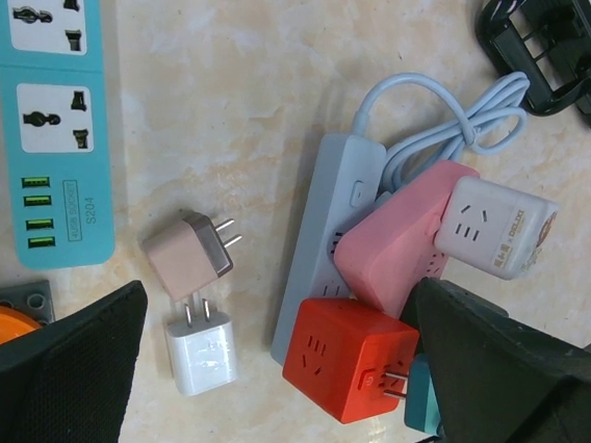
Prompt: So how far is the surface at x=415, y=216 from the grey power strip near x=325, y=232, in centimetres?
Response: 6.2

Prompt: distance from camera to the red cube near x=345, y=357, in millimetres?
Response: 270

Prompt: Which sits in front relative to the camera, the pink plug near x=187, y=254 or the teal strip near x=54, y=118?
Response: teal strip

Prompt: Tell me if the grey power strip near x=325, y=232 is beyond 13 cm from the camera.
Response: yes

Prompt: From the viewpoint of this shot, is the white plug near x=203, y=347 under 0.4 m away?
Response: yes

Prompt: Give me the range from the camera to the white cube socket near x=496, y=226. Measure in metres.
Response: 0.298

